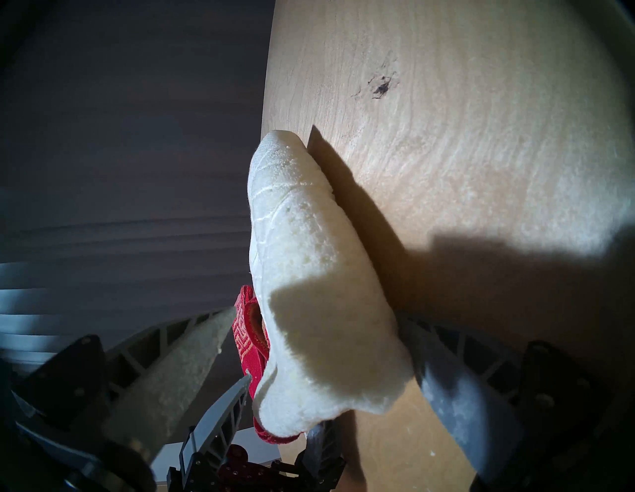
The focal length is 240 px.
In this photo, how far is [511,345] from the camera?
6.8 centimetres

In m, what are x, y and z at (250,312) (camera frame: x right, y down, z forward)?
(-0.070, 0.076, 0.266)

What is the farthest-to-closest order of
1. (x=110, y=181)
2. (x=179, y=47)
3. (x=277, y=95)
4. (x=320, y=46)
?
1. (x=110, y=181)
2. (x=179, y=47)
3. (x=277, y=95)
4. (x=320, y=46)

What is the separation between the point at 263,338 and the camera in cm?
24.9

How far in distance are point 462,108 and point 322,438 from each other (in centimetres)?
24.5

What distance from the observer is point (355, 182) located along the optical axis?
0.473ft

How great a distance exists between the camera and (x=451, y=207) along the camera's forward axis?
0.087 m

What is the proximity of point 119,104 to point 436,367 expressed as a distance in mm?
1000

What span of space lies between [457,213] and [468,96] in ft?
0.136

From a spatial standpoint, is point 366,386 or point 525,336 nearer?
point 525,336

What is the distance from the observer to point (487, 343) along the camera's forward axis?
0.065 m

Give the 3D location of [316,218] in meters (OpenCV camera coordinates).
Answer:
(0.001, -0.012, 0.113)

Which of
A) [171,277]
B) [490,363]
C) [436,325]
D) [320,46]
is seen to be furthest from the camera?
[171,277]

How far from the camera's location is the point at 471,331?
7.2 centimetres

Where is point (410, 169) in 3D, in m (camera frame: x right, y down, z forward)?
(0.042, -0.033, 0.104)

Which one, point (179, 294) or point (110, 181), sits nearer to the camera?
point (110, 181)

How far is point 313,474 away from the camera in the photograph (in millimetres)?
181

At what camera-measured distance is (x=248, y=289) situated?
0.303 m

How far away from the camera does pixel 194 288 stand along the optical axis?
1239 mm

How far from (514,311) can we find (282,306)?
3.23 inches

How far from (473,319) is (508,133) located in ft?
0.209
